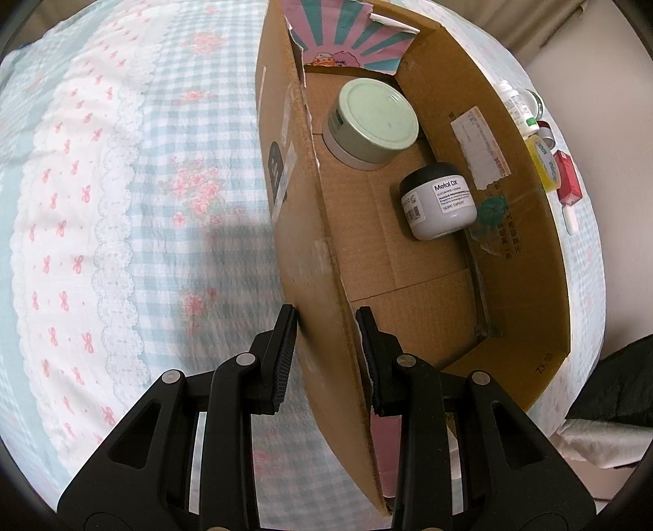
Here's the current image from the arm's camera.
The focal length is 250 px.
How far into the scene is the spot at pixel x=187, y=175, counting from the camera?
16.0 cm
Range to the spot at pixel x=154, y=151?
15.4 cm
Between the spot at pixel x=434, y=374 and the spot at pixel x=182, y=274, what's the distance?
15.7 cm
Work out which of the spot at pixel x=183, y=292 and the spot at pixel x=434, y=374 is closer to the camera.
The spot at pixel x=434, y=374
